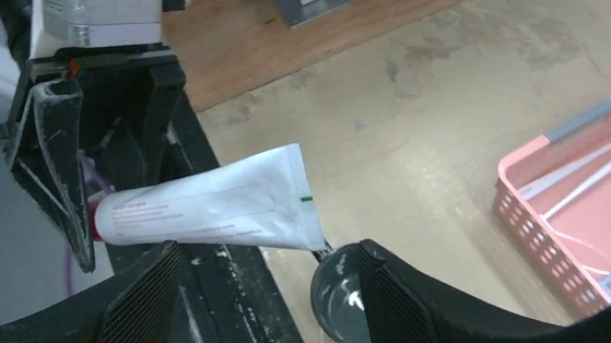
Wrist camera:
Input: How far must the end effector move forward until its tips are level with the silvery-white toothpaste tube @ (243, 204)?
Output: 2.2 in
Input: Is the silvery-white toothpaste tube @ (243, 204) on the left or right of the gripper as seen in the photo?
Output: left
